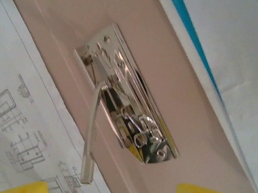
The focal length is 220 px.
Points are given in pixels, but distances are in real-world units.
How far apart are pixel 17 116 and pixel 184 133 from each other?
0.175 m

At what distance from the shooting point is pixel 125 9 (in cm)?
14.2

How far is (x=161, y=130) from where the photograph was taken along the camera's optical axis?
153 millimetres

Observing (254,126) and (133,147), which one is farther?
(133,147)

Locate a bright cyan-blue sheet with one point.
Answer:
(187, 27)

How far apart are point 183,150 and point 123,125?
4.6 cm

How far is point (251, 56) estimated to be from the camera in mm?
119

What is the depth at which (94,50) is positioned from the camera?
161 mm

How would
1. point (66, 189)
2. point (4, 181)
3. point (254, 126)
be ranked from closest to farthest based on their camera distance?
point (254, 126)
point (66, 189)
point (4, 181)

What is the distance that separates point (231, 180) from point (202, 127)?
3.8 cm

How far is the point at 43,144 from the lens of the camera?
0.718ft

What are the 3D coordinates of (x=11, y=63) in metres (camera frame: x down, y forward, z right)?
(-0.032, 0.208, -0.114)

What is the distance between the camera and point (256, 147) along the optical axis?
12.9 centimetres

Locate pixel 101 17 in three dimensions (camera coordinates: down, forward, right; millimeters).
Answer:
(-53, 151, -19)

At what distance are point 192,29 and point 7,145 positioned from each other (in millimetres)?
242

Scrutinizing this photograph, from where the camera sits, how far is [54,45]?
0.177 meters

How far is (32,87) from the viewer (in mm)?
203

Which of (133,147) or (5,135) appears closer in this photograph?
(133,147)
